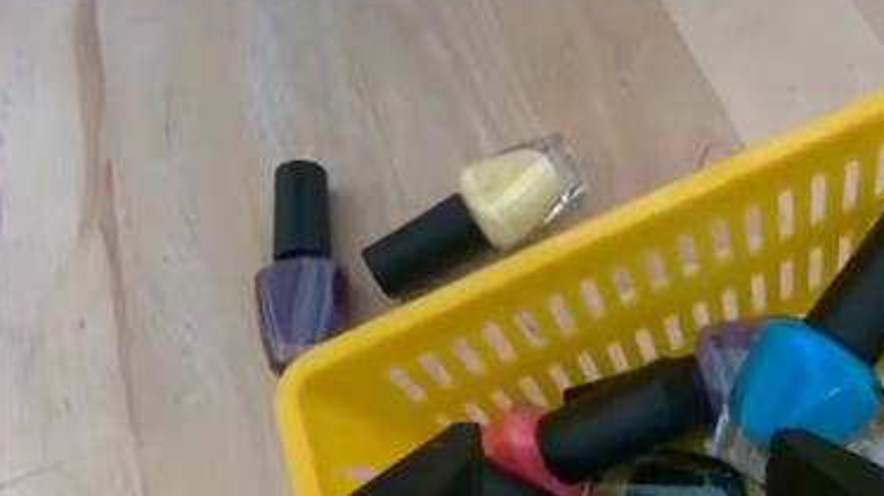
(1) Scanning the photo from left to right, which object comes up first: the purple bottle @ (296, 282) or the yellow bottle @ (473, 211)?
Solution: the purple bottle
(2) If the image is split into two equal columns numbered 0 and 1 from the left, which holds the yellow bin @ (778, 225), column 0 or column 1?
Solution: column 1
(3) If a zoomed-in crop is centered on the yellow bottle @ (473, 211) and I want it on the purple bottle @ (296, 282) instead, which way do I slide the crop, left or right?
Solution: left
